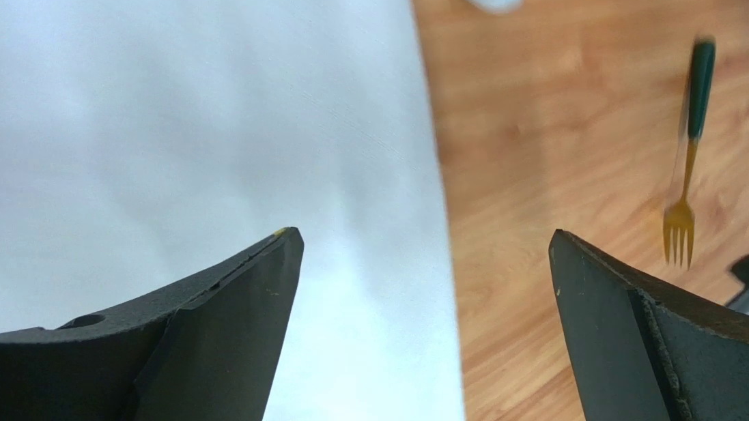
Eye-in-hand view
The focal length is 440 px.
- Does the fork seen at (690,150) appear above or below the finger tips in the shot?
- above
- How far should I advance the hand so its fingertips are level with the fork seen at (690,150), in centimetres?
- 18.8 centimetres
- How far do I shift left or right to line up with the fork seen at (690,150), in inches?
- 8.9 inches to the right
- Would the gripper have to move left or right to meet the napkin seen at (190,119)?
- left
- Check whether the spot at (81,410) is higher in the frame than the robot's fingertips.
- no
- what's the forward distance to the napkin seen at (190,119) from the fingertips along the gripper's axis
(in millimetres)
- 50 millimetres
